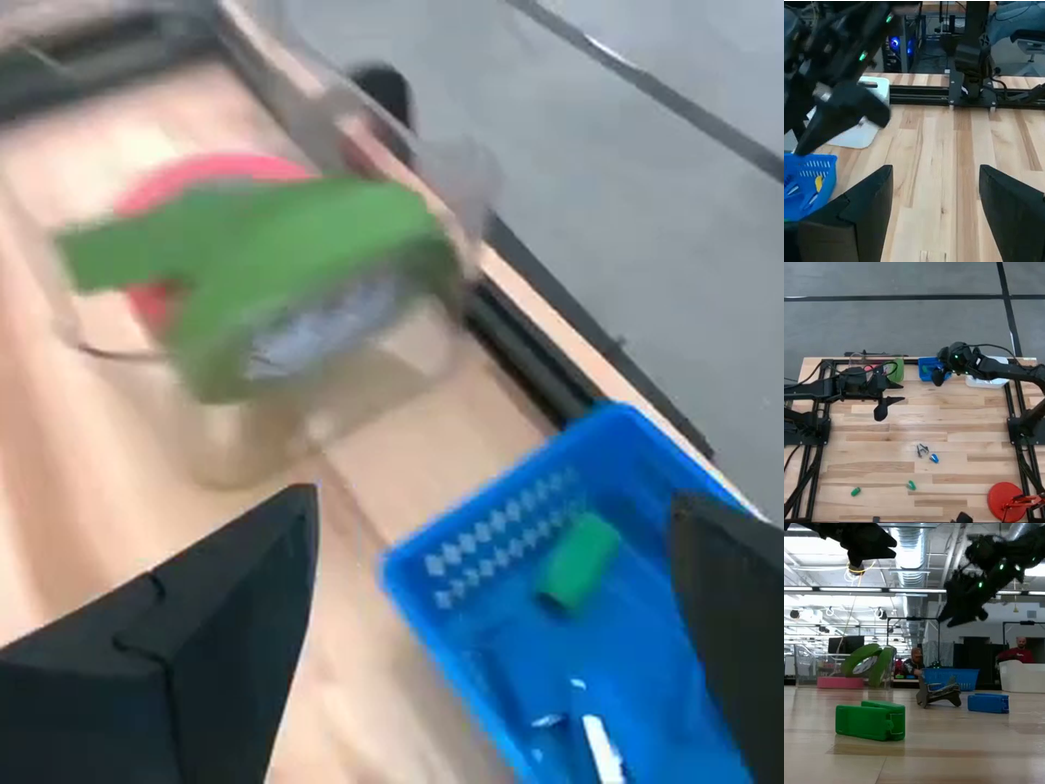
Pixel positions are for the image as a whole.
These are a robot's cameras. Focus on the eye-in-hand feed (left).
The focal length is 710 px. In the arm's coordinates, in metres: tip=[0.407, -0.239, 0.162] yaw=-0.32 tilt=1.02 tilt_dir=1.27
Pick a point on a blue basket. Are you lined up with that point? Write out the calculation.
Blue basket: pixel (580, 586)
Going straight down, the gripper lands at: (473, 713)
Offset right in the image ≈ 0.041 m
Offset up in the image ≈ 0.051 m
Image right, in the arm's axes = (cos(yaw), sin(yaw)) = (cos(-0.32), sin(-0.32)) = (0.949, -0.315)
Image up, in the arm's axes = (-sin(yaw), cos(yaw)) = (0.315, 0.949)
Move = offset right · image right + offset up · image up = 0.041 · (0.949, -0.315) + 0.051 · (0.315, 0.949) = (0.055, 0.035) m
Goal = tip + move = (0.407, -0.239) + (0.055, 0.035) = (0.462, -0.204) m
Length of the move = √(0.055² + 0.035²) = 0.065 m
Lined up (within 0.02 m)? 0.065 ≥ 0.02, so no
